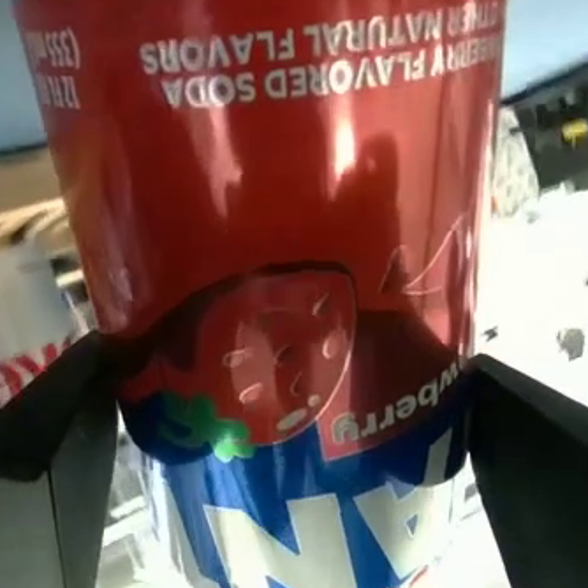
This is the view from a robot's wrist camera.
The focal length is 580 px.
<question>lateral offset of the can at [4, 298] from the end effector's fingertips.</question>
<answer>Probably 18.9 centimetres to the left.</answer>
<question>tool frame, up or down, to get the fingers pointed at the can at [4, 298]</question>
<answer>It's down in the gripper's frame.</answer>
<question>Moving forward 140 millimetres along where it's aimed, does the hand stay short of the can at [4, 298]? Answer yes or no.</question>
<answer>Yes.</answer>
